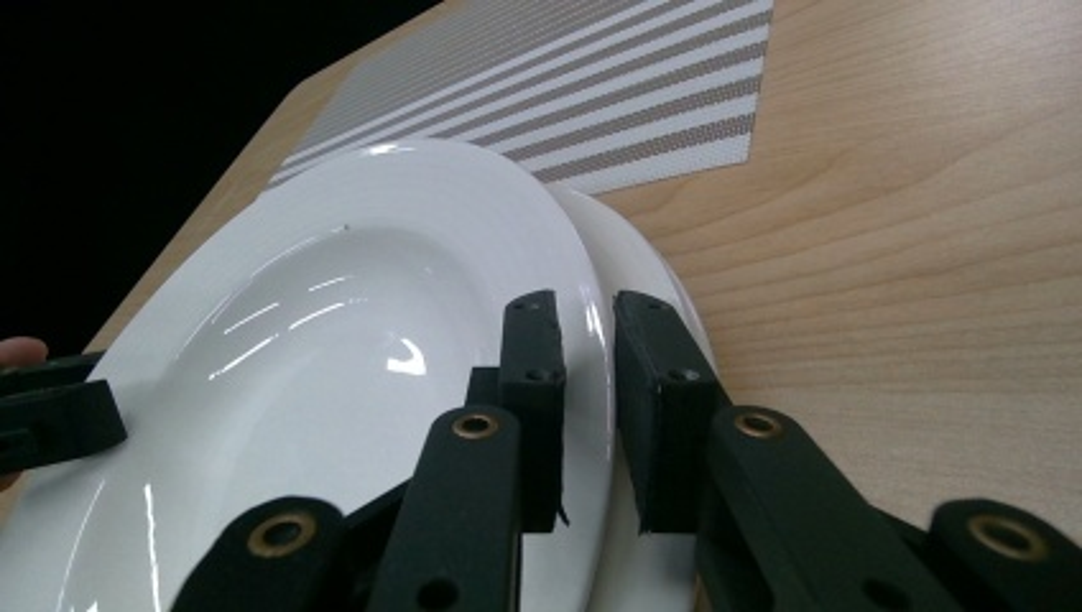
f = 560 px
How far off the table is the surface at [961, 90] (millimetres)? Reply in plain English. It's 0 millimetres up.
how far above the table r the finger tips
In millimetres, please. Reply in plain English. I'd estimate 55 millimetres.
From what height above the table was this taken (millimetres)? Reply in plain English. The camera is at 135 millimetres.
